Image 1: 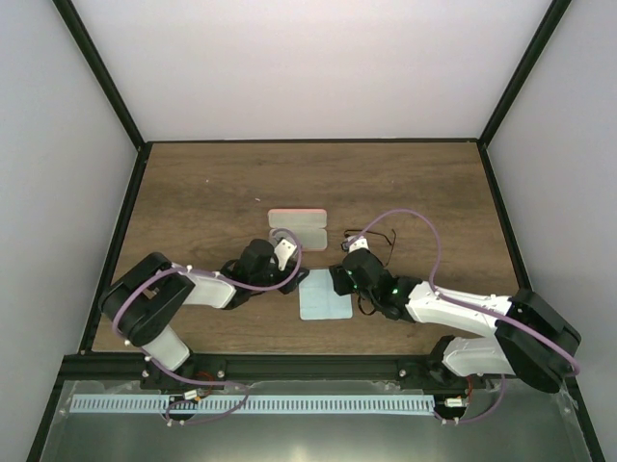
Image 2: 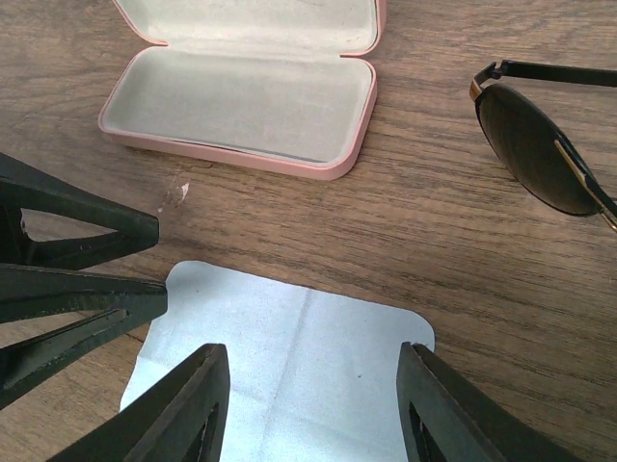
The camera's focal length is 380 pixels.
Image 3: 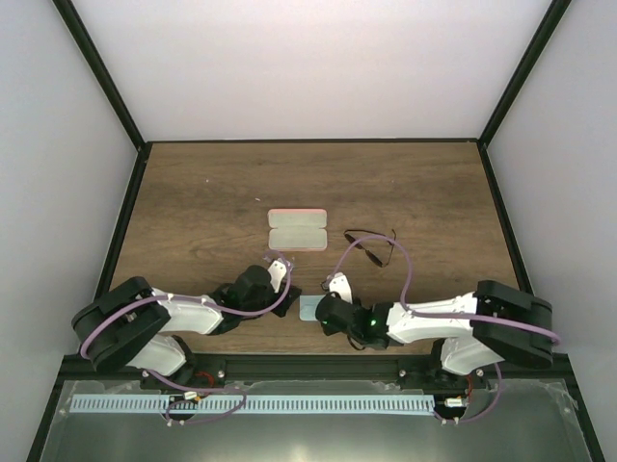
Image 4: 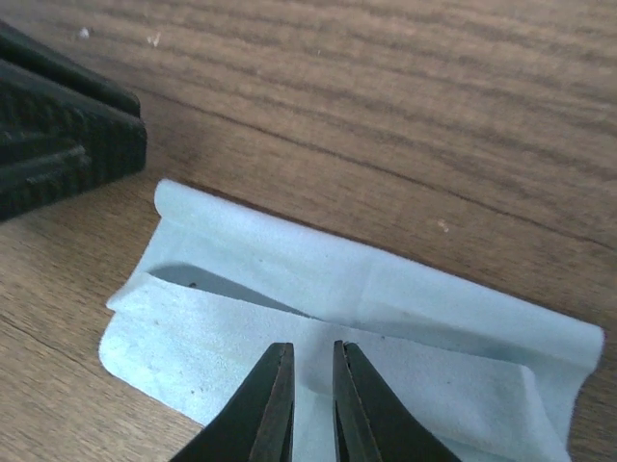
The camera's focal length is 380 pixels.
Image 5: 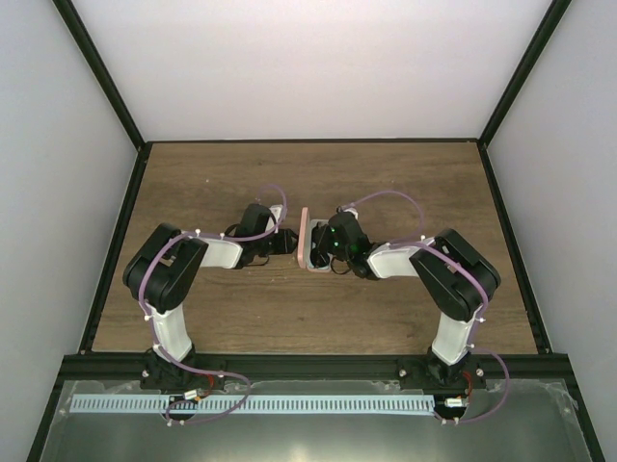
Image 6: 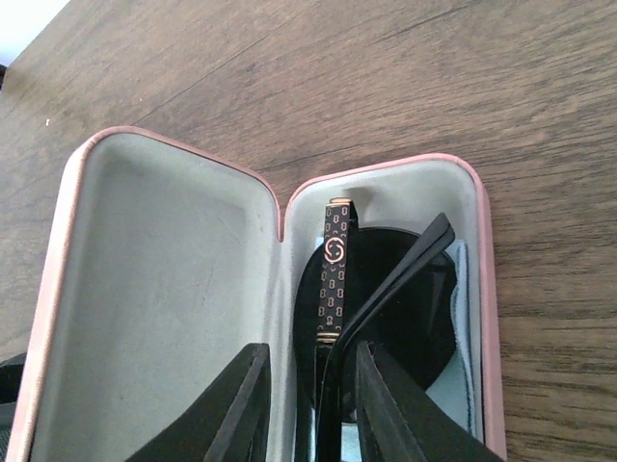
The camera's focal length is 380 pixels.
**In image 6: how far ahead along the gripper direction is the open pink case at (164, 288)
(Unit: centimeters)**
2.1

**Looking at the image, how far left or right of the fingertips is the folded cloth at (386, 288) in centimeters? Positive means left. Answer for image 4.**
-2.1

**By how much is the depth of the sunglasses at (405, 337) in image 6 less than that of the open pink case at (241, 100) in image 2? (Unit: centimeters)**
11.6

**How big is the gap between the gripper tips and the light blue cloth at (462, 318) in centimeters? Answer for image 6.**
4.1

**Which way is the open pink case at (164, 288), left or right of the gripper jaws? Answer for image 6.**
left

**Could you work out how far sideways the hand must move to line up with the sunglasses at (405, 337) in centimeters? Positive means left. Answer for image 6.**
-2.7

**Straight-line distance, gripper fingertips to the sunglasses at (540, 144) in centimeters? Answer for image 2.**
10.4

